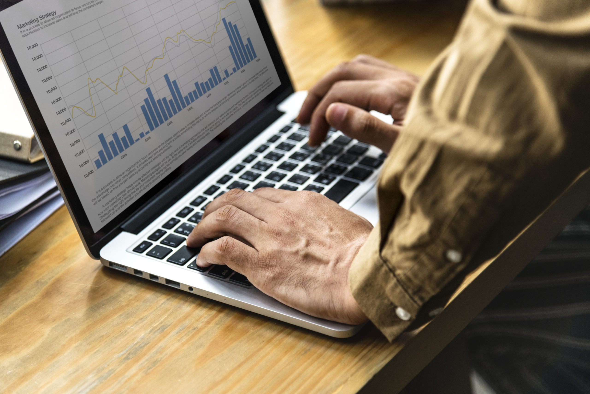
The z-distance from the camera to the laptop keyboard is 62.9 cm.
